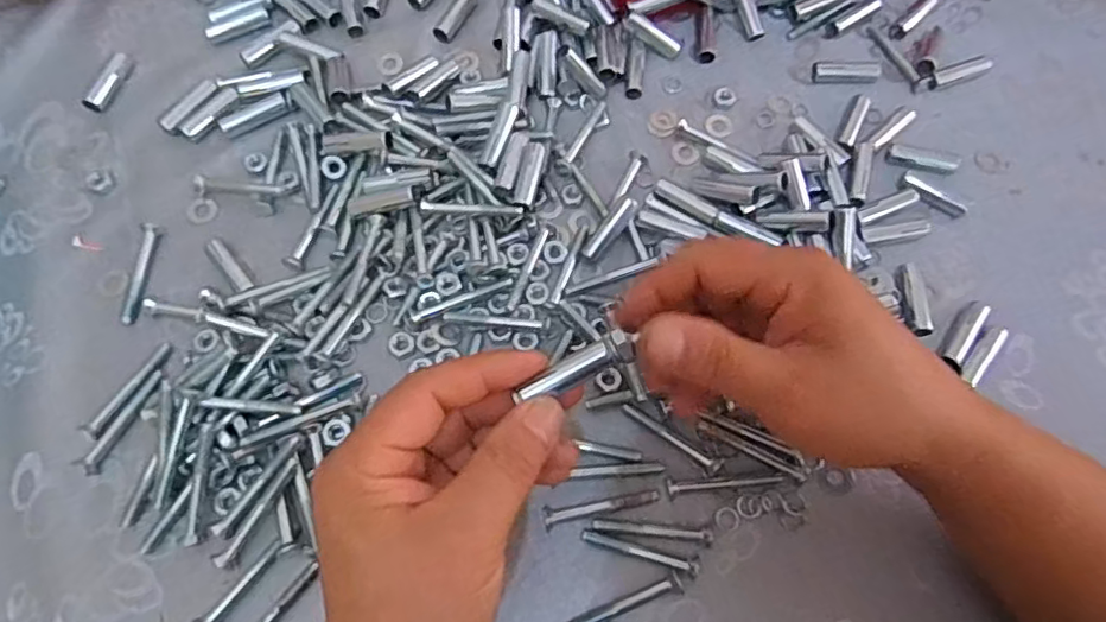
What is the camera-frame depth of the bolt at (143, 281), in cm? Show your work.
Edge pixels: (153, 225), (126, 325)
Physical span across the line of sight ≈ 5.5 cm
Span in the image = √((153 - 126)² + (325 - 225)²) = 104 px
Focal length ≈ 720 px
Distance from the camera = focal length × physical span / span in the image = 720 × 5.5 / 104 = 38.1 cm
